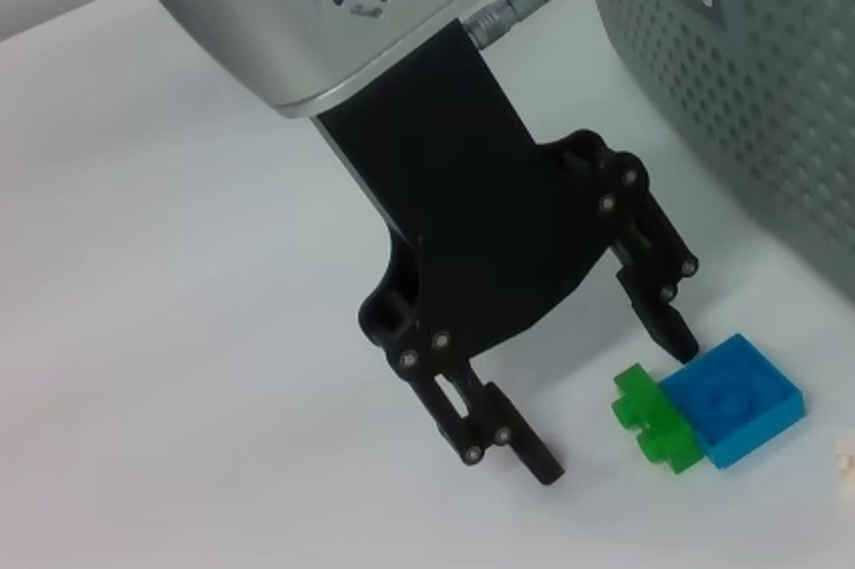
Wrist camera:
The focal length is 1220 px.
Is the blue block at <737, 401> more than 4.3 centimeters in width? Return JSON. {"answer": false}
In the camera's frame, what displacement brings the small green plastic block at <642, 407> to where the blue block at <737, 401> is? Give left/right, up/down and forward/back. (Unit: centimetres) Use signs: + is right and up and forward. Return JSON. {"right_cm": 3, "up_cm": 0, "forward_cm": 0}
